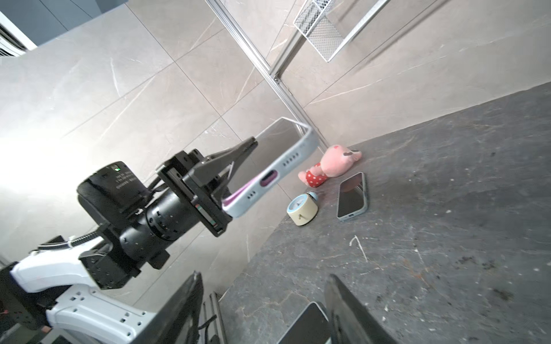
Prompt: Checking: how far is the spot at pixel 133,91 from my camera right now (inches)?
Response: 26.5 inches

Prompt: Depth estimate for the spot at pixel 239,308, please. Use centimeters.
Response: 50.1 centimeters

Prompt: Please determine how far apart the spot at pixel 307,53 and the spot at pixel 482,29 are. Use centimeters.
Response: 42.1 centimeters

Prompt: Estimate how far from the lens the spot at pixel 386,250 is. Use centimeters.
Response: 32.3 centimeters

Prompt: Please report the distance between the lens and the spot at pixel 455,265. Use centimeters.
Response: 24.3 centimeters

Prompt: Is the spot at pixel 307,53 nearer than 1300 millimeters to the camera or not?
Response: Yes

